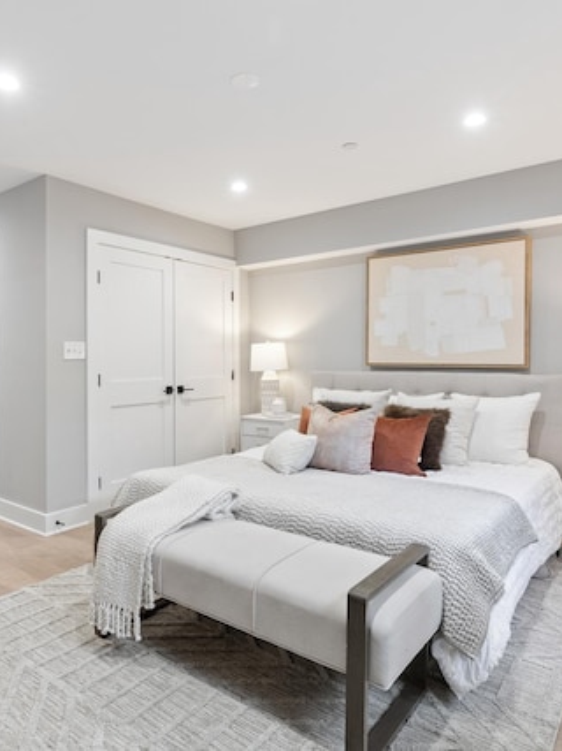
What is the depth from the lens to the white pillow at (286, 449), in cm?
298.8
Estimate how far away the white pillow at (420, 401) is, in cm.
360.2
